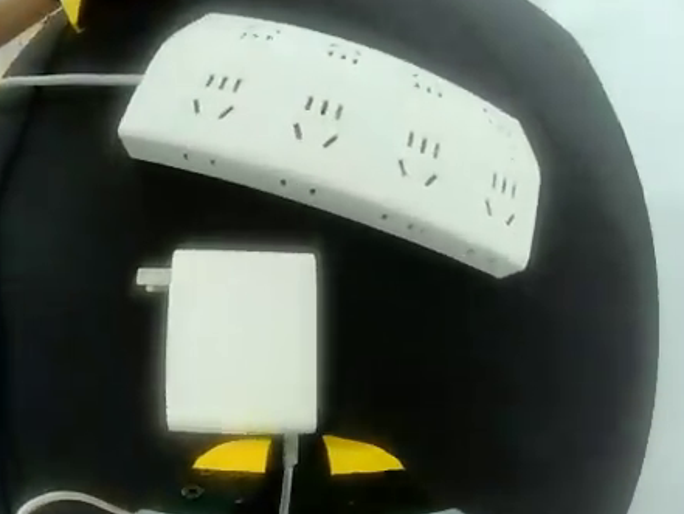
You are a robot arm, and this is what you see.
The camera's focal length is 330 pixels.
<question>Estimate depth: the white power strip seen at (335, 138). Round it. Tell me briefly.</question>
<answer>Measured from the camera, the white power strip seen at (335, 138) is 13 centimetres away.</answer>
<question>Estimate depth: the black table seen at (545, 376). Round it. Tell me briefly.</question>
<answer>Measured from the camera, the black table seen at (545, 376) is 16 centimetres away.</answer>
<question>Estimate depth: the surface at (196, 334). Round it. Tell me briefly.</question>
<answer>Measured from the camera, the surface at (196, 334) is 10 centimetres away.</answer>
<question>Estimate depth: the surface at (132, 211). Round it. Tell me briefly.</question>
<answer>Measured from the camera, the surface at (132, 211) is 13 centimetres away.</answer>
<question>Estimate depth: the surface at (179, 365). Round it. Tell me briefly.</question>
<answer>Measured from the camera, the surface at (179, 365) is 9 centimetres away.</answer>
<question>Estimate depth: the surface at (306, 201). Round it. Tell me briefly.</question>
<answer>Measured from the camera, the surface at (306, 201) is 14 centimetres away.</answer>
